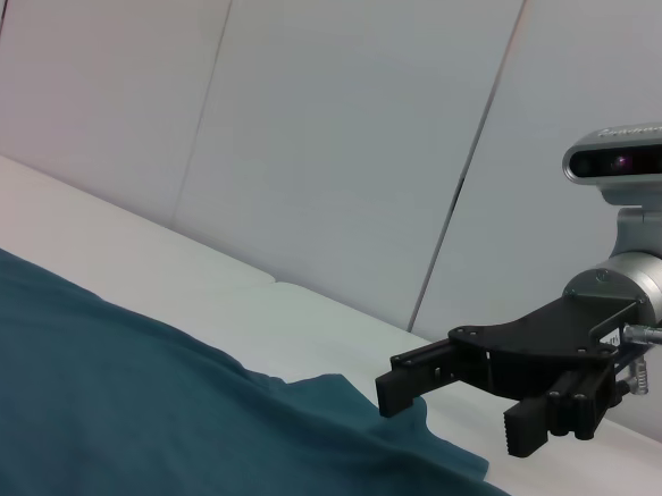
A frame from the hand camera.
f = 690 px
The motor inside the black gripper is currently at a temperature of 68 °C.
What depth does the camera see the spot at pixel (651,39) at? Give it in mm.
776 mm, roughly.

The shirt at (116,404) from the spot at pixel (651,39), distance? Give it in mm.
About 678 mm apart.

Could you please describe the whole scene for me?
A dark teal piece of fabric lies rumpled across a white surface in front of pale wall panels. On the right, a black two-fingered robot gripper reaches in, with a silver camera-like device mounted above it.

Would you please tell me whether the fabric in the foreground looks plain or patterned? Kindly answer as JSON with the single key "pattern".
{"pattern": "plain"}

How far from the camera would you say the shirt at (116,404) is? Give it in mm.
About 464 mm from the camera.

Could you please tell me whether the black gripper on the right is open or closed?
It is open.

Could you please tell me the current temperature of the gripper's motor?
68 °C

